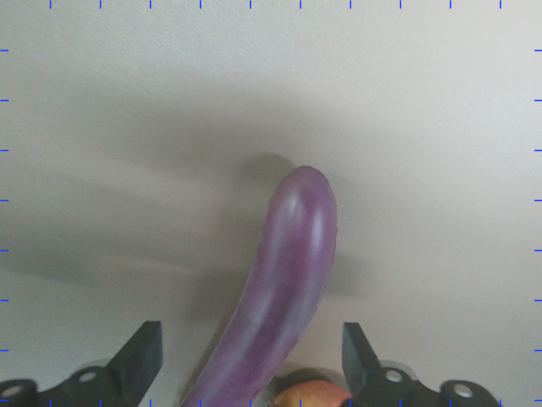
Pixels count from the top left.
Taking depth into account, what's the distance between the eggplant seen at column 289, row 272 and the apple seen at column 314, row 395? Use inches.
4 in

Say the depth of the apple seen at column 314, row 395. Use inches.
8 in

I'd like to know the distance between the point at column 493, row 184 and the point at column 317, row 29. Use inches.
5 in

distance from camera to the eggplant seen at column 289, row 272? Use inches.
6 in

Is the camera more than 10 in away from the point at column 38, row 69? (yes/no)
no

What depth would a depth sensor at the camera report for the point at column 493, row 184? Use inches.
8 in

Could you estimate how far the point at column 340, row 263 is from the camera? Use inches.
8 in

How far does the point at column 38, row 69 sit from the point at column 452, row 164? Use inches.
8 in

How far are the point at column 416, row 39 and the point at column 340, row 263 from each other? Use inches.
5 in

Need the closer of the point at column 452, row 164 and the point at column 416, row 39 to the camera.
the point at column 416, row 39

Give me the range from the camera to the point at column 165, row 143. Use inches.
6 in

